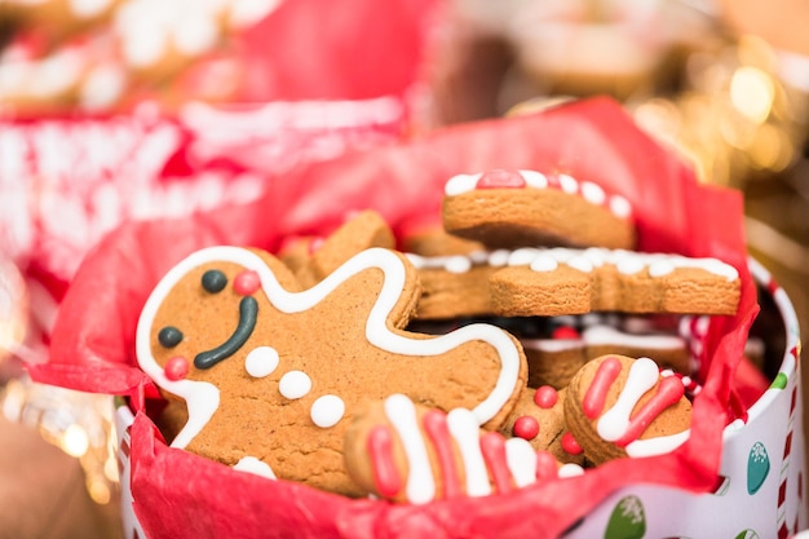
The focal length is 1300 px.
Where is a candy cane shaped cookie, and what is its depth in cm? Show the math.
Location: (436, 454)
Edge pixels: (345, 443), (557, 469)
Span in the image = √((557 − 345)² + (469 − 443)²) = 214 px
Actual span ≈ 4.6 cm
Depth = focal length × actual span ÷ span in the image = 1300 × 4.6 ÷ 214 = 27.9 cm
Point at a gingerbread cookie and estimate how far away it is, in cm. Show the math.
Location: (308, 359)
Edge pixels: (137, 348), (525, 371)
Span in the image = √((525 − 137)² + (371 − 348)²) = 389 px
Actual span ≈ 9.6 cm
Depth = focal length × actual span ÷ span in the image = 1300 × 9.6 ÷ 389 = 32.1 cm
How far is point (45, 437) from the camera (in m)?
0.404
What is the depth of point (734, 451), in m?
0.292
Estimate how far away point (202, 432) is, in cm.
31.6
